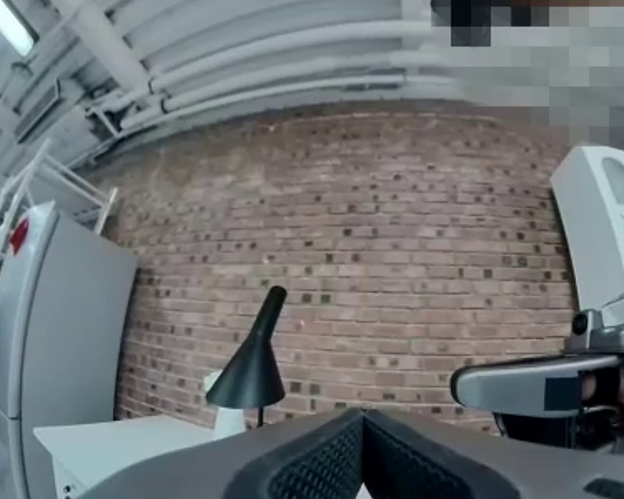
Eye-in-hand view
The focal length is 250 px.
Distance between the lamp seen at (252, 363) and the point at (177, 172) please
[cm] About 157.6 centimeters.
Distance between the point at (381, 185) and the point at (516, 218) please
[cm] About 64.5 centimeters.
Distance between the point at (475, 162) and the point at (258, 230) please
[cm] About 111.9 centimeters.
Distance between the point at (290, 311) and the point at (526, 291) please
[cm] About 97.7 centimeters.
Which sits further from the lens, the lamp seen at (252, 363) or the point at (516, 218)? The point at (516, 218).
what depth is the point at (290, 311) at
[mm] About 1004 millimeters.
